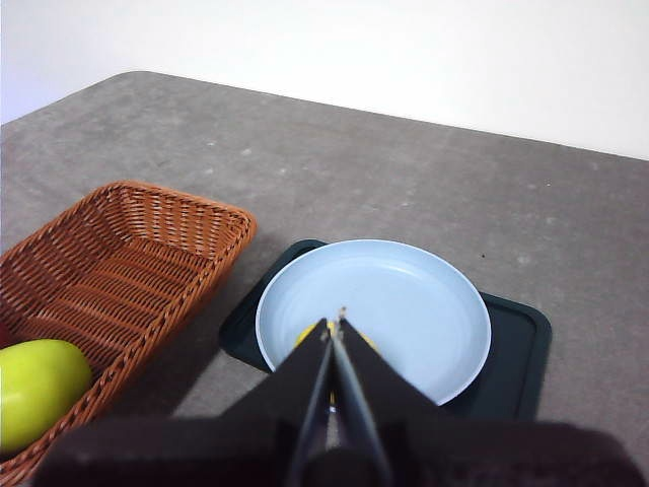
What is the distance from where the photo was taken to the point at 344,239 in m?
0.522

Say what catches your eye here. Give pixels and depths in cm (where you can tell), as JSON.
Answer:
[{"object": "lemon", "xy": [306, 331]}, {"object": "green apple", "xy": [35, 390], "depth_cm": 29.8}, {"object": "plate", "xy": [406, 294], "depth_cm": 43.8}]

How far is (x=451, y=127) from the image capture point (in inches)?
28.57

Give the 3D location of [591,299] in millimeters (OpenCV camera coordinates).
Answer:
(249, 56, 442)

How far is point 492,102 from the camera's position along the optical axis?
684 mm

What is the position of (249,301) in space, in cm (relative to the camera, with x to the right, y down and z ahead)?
(-8.1, 5.9, 44.8)

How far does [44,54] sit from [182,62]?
0.401 meters

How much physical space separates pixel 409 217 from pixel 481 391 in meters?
0.238

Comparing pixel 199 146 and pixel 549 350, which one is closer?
pixel 549 350

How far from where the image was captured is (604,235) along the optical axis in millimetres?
513

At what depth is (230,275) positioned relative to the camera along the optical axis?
1.578 ft

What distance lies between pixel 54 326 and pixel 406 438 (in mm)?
454

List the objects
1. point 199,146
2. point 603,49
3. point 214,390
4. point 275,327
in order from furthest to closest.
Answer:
1. point 199,146
2. point 603,49
3. point 275,327
4. point 214,390

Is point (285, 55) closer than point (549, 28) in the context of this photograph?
No

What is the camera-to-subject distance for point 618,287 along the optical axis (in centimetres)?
45.2

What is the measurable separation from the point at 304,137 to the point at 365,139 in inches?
3.75

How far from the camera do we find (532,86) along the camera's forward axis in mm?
646

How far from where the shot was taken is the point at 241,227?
448 mm
